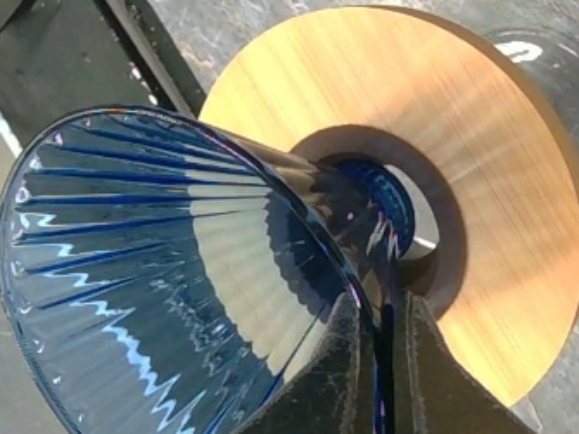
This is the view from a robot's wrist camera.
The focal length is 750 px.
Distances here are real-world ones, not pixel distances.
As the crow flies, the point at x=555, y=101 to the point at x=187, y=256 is 19.2 centimeters.
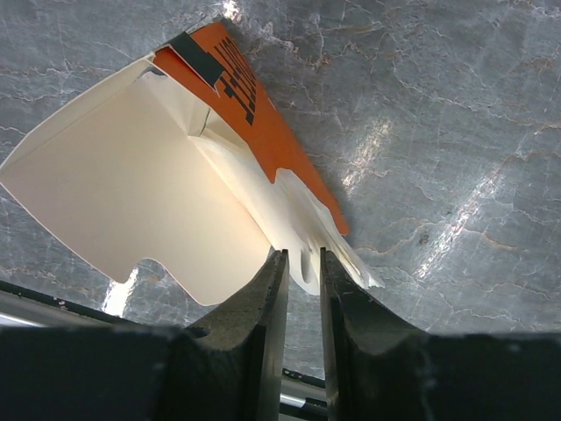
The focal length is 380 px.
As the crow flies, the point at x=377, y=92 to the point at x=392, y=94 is 0.9 centimeters.
